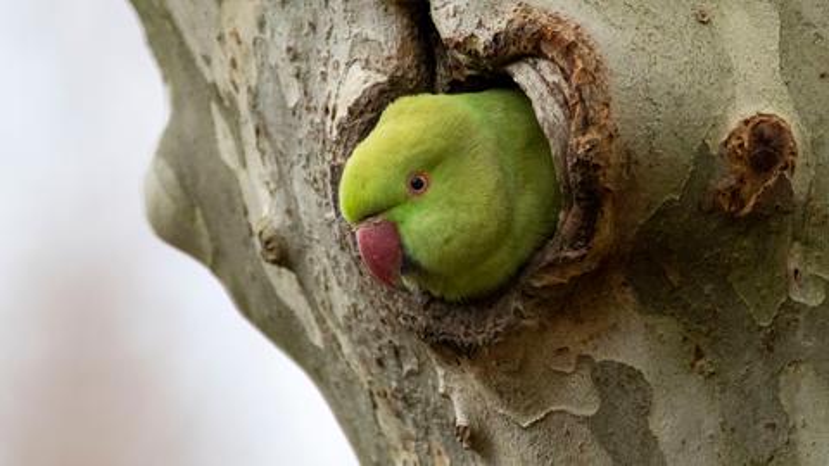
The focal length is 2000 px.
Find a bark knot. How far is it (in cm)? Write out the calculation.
Pixel: (759, 166)
Opposite edges: (746, 214), (769, 114)
Size in the image = sqrt((769 - 746)^2 + (214 - 114)^2) = 103 px
Physical size ≈ 3.1 cm
Distance = focal length * physical size / size in the image = 2000 * 3.1 / 103 = 60.2 cm
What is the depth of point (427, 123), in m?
0.645
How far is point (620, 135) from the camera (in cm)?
60.0
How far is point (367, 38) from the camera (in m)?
0.669
